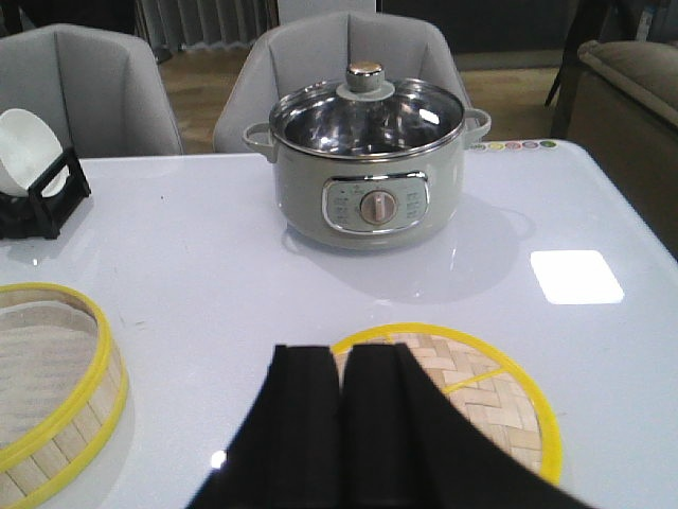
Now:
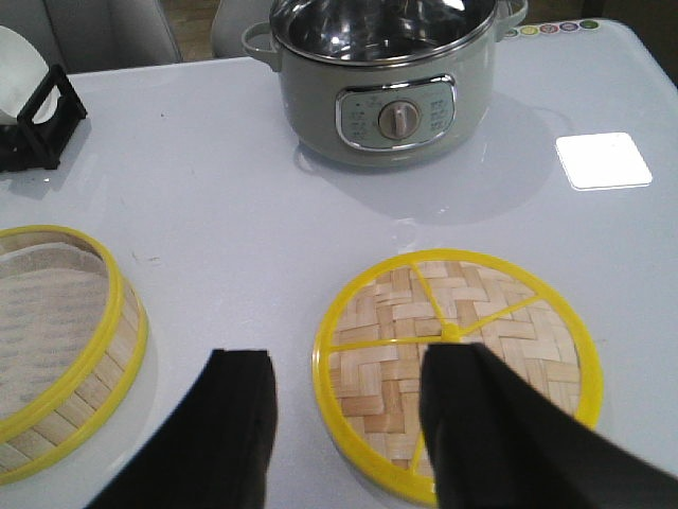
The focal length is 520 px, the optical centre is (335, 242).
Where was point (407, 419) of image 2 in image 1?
hidden
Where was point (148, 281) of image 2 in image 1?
[133, 344]
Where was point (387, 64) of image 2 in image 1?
[369, 159]
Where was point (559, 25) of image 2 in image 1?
[522, 143]
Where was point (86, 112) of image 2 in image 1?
[90, 191]
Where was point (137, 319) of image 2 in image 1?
[119, 376]
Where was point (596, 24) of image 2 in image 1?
[554, 144]
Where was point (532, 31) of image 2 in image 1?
[498, 146]
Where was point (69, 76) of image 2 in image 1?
[79, 159]
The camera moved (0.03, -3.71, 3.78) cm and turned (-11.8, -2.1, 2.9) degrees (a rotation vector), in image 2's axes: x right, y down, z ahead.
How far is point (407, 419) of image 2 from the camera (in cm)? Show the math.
In image 1: hidden, so can't triangulate
Estimated depth: about 37.5 cm
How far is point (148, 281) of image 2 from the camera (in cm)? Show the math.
In image 1: (133, 344)
Lens distortion: small
With the camera's turn undone = (133, 344) rotated by (11.8, 2.1, -2.9) degrees = (161, 244)
Parallax in y = 244 - 281 = -37 px
Pixels from centre = 244 - 242 = 2 px
Depth = (focal length * move down - pixels from centre * move ahead) / parallax = (520 * (-3.71) - 2 * 3.78) / (-37) = (-1929.2 - 7.56) / (-37) = -1936.76 / (-37) = 52.3 cm
